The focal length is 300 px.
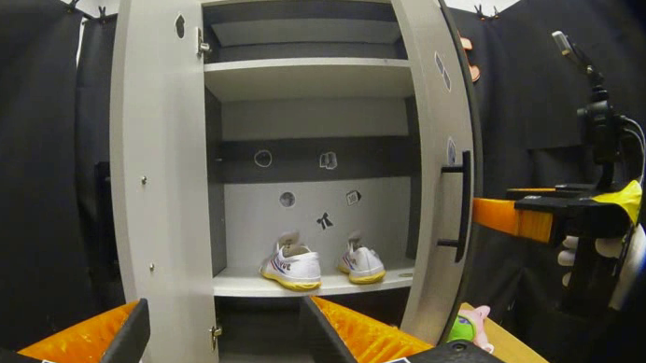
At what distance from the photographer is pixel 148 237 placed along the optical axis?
0.758ft

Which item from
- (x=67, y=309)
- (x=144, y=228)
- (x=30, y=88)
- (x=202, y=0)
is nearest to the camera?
(x=144, y=228)

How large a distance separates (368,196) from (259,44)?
0.52 metres

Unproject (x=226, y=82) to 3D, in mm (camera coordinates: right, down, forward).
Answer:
(-174, -215, 514)

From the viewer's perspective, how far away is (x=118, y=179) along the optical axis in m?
0.19

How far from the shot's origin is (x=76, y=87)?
720mm

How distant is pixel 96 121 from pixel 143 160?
0.80m

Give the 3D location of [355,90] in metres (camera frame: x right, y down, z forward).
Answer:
(0.083, -0.233, 0.657)

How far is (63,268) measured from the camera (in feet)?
2.08

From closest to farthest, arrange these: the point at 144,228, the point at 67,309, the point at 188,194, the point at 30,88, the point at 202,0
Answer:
the point at 144,228
the point at 188,194
the point at 202,0
the point at 30,88
the point at 67,309

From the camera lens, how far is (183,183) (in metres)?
0.33

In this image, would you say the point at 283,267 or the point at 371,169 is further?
the point at 371,169

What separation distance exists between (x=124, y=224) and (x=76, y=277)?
0.86 meters

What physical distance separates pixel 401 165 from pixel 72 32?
3.891ft

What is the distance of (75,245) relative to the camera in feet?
2.29

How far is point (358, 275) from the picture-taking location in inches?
18.98

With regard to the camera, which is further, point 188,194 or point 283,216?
point 283,216

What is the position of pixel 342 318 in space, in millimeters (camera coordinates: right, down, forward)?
(13, 72, 127)

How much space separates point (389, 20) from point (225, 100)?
17.48 inches

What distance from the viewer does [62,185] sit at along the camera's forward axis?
0.66 metres

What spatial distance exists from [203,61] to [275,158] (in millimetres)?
340

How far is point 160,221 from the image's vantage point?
0.26 meters
